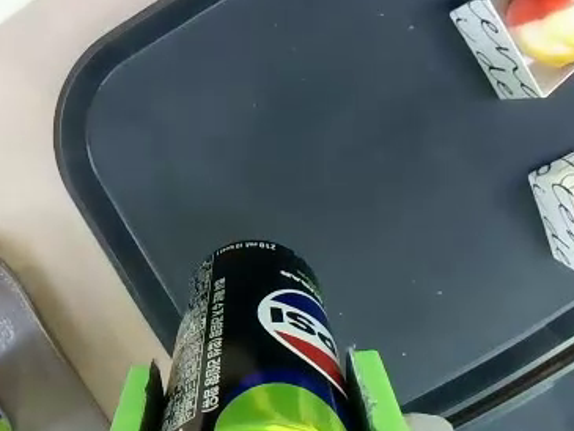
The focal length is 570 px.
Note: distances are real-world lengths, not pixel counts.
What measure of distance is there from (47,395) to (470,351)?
0.25m

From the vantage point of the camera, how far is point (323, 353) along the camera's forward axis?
13.6 centimetres

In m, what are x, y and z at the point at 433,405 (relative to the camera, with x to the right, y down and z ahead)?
(0.086, 0.109, 0.310)

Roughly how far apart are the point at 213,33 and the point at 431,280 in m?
0.17

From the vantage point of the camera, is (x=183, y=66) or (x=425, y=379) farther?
(x=425, y=379)

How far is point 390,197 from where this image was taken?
28.6 centimetres

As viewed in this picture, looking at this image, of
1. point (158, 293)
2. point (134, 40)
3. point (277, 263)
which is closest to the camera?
point (277, 263)

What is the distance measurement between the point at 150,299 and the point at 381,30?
0.18 metres

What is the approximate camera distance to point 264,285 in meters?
0.15

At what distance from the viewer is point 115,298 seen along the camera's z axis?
0.975 ft

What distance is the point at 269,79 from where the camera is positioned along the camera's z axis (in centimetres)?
27.3

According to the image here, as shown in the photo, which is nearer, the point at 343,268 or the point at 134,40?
the point at 134,40

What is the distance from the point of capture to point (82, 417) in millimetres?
309

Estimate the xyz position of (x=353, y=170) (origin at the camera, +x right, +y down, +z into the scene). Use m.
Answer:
(0.033, -0.023, 0.283)

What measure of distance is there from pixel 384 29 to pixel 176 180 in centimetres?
12.9

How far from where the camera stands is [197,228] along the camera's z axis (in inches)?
11.33

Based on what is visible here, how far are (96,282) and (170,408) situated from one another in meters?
0.19

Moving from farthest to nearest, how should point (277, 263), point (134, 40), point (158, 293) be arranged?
point (158, 293) > point (134, 40) > point (277, 263)

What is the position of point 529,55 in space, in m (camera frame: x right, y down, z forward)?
(0.104, -0.068, 0.222)

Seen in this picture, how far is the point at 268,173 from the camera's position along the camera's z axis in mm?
283

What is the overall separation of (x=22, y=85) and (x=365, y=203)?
0.19 meters

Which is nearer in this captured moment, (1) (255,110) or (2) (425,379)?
(1) (255,110)

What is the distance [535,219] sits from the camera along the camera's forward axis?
29.0 centimetres
